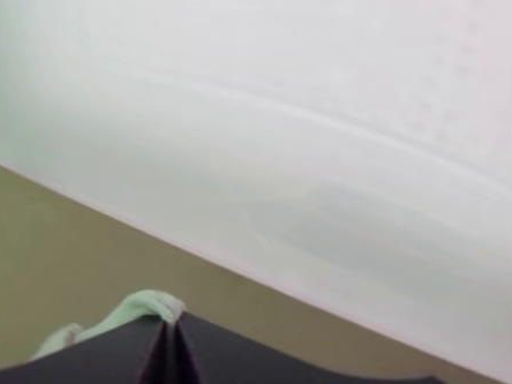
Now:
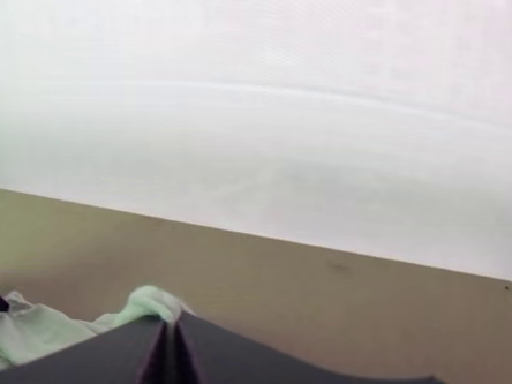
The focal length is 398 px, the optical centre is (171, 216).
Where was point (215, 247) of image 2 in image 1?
[301, 327]
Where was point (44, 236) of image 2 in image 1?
[89, 267]
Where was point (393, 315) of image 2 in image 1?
out of view
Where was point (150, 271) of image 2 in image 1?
hidden
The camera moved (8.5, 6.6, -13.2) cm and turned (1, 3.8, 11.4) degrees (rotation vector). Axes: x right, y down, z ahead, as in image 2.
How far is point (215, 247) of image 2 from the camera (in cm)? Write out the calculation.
Match in image 1: (301, 327)
Lens distortion: too large to triangulate
Depth ~ 58.7 cm
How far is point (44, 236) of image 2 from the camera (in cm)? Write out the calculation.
Match in image 1: (89, 267)
Lens distortion: small
Corrected for the turn = (89, 267) rotated by (-1, -3.8, -11.4) degrees = (74, 293)
Disparity in y = 293 - 236 = 57 px
Pixels from centre = 293 - 216 = 77 px
Depth = (focal length * move down - pixels from centre * move ahead) / disparity = (398 * 6.6 - 77 * (-13.2)) / 57 = (2626.8 - (-1016.4)) / 57 = 3643.2 / 57 = 63.9 cm
